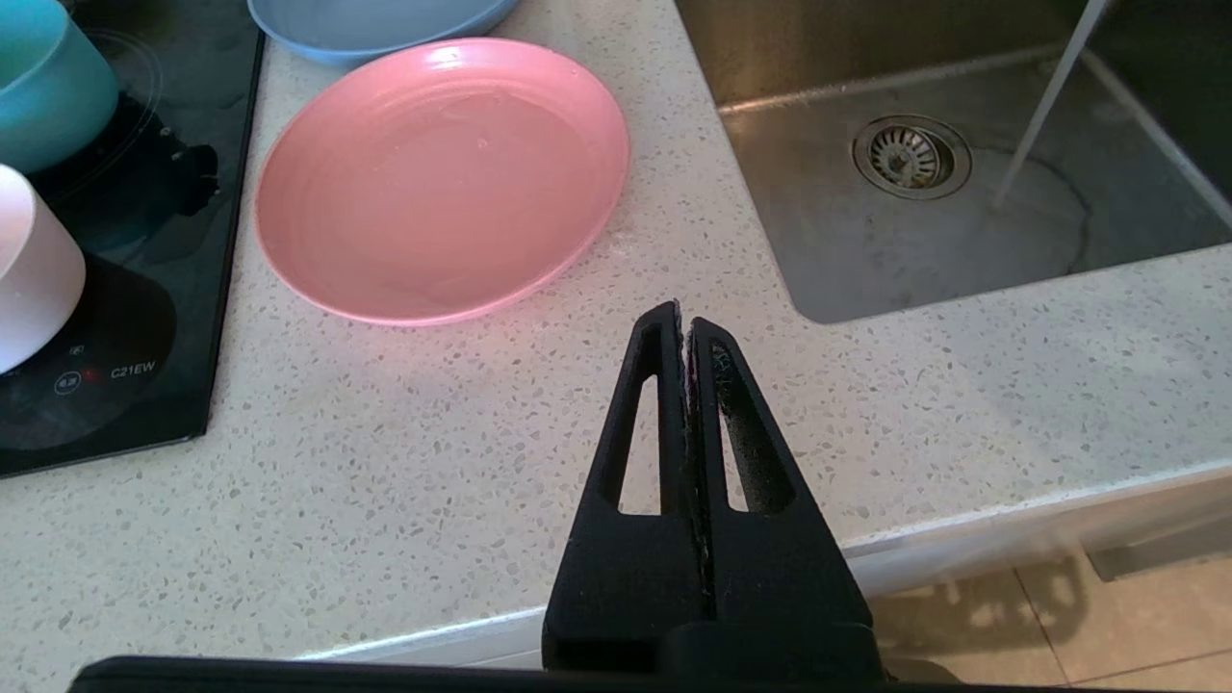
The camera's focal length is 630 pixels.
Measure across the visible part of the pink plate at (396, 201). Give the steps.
Physical size: about 20.0 cm
Endpoints: (265, 255), (621, 109)
Apparent size = sqrt((621 - 265)^2 + (255 - 109)^2) = 385 px
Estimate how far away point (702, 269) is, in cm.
31.4
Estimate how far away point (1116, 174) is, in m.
0.590
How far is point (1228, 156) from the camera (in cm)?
55.1
